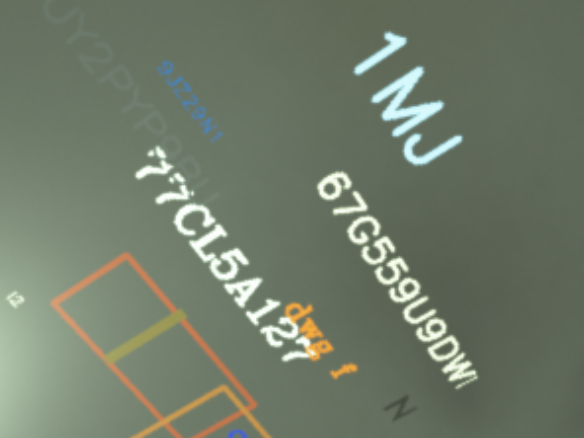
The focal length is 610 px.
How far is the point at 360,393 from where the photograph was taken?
0.115 metres

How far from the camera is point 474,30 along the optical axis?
0.093m

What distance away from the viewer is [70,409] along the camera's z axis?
0.123 metres

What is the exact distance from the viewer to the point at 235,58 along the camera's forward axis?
0.323 feet

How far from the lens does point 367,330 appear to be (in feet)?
0.363

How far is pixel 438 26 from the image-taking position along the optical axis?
0.093 m

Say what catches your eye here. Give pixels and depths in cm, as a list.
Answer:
- book [324,216]: 10.5 cm

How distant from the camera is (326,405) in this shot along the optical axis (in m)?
0.117
